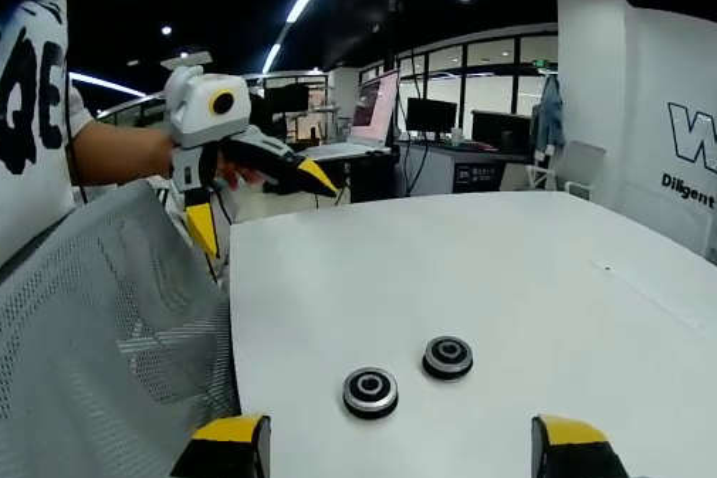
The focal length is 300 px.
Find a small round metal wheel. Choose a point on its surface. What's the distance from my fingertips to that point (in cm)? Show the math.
Where the fingertips would meet: at (397, 415), depth ≈ 12.5 cm
Small round metal wheel: at (447, 356), depth ≈ 24.7 cm
Forward = object depth - fingertip depth = 24.7 - 12.5 = 12.2 cm
Right of the fingertips ≈ 4.6 cm
Down from the fingertips ≈ 0.5 cm
Straight-line distance = √(forward² + right² + down²) = √(12.2² + 4.6² + 0.5²) = 13.0 cm
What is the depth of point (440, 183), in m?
2.239
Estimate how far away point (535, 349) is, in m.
0.281
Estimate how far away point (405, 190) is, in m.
2.546
